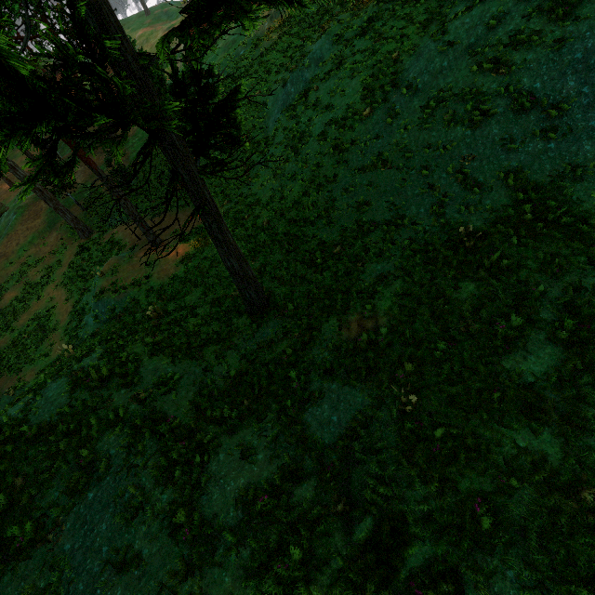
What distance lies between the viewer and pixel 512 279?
8.04 m

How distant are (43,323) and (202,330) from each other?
60.5ft

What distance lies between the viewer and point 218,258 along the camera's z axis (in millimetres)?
16531

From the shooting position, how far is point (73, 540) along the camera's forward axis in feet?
20.2

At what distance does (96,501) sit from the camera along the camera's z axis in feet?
21.6

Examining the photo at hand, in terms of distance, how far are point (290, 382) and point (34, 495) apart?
21.7 feet

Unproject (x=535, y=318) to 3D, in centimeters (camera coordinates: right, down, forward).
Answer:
(574, 50, 716)

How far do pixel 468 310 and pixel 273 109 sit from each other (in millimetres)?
21531

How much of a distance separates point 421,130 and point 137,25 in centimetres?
6999

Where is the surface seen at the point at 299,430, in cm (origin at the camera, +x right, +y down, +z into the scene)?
(6, 344, 768)

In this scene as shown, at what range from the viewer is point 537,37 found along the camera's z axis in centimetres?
959

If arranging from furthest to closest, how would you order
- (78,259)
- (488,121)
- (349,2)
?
1. (78,259)
2. (349,2)
3. (488,121)

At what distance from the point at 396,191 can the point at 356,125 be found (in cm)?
524

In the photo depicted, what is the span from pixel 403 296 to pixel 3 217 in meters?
46.2

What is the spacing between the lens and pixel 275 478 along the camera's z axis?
259 inches

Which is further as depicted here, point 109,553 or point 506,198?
point 506,198

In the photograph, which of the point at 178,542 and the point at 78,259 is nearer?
the point at 178,542

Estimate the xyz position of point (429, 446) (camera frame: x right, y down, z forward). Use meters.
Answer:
(2.60, 2.93, 5.84)

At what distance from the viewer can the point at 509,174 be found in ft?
31.3

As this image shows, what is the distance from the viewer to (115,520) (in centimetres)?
627

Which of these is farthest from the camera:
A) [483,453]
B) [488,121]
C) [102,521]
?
[488,121]

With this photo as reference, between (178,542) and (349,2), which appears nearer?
(178,542)

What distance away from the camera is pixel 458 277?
8.77 metres
